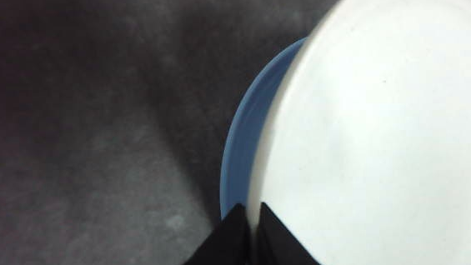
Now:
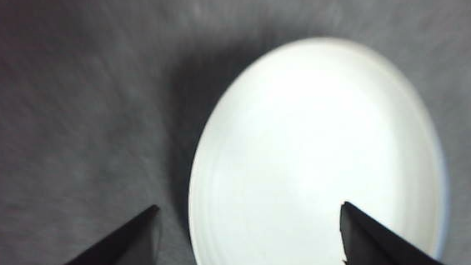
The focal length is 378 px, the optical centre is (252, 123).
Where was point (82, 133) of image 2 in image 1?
[109, 96]
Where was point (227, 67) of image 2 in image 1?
[267, 44]
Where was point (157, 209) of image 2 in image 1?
on the gripper
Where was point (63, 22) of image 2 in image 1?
out of view
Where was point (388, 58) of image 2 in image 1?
hidden
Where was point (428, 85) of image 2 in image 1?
hidden
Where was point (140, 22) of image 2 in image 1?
out of view
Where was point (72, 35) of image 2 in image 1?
out of view
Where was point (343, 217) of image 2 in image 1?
on the gripper
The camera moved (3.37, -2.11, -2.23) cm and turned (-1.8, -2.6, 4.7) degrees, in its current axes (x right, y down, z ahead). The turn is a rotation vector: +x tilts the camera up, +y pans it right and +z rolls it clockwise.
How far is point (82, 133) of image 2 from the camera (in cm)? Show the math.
In image 1: (109, 96)
Lens distortion: small
Without the rotation = (109, 96) rotated by (1.8, 2.6, -4.7) degrees = (126, 96)
Parallax in x = 126 − 82 = 44 px
Pixels from centre = 126 − 252 = -126 px
Depth = (focal length × move right − pixels from centre × move ahead) / parallax = (378 × 3.37 − (-126) × (-2.23)) / 44 = (1273.86 − 280.98) / 44 = 992.88 / 44 = 22.6 cm
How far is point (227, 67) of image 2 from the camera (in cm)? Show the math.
In image 1: (267, 44)
Lens distortion: small
Without the rotation = (267, 44) rotated by (1.8, 2.6, -4.7) degrees = (277, 30)
Parallax in x = 277 − 227 = 50 px
Pixels from centre = 277 − 252 = 25 px
Depth = (focal length × move right − pixels from centre × move ahead) / parallax = (378 × 3.37 − 25 × (-2.23)) / 50 = (1273.86 − (-55.75)) / 50 = 1329.61 / 50 = 26.6 cm
